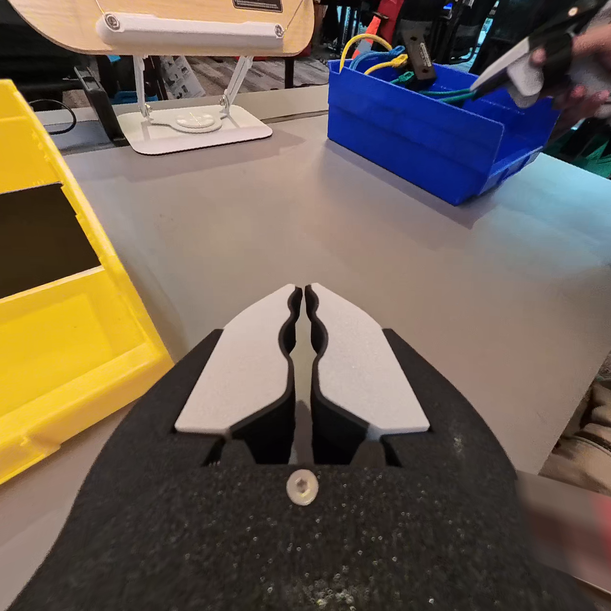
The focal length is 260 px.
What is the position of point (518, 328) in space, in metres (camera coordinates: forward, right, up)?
(0.238, 0.196, -0.022)

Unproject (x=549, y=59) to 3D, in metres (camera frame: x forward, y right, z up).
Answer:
(0.300, 0.281, 0.283)

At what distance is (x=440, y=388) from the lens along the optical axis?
2.85 inches

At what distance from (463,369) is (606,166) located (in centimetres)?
260.2

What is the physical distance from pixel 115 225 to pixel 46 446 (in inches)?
9.05

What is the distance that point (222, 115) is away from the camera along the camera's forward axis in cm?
47.6

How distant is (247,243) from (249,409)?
0.775 ft

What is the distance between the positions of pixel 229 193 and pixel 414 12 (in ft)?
9.94

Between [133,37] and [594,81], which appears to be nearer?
[133,37]

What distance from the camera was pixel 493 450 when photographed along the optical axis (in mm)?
58

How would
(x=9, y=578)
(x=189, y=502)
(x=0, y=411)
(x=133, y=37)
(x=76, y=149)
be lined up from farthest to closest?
(x=76, y=149) → (x=133, y=37) → (x=0, y=411) → (x=9, y=578) → (x=189, y=502)

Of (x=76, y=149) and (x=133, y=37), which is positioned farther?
(x=76, y=149)

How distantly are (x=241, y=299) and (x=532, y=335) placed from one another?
0.26m

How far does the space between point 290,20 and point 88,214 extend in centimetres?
41.7

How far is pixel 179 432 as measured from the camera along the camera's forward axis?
0.06 metres

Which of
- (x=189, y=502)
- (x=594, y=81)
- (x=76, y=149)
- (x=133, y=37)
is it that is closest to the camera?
(x=189, y=502)

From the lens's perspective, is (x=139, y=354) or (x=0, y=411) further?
(x=0, y=411)

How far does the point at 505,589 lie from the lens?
38mm

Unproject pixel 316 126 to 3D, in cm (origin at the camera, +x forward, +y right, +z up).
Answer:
(50.8, 2.2, 34.8)

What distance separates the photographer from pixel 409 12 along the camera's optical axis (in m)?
2.11

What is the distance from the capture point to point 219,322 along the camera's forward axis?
0.704 feet

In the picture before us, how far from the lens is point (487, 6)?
2.50 metres

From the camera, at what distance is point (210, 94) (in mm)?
2583
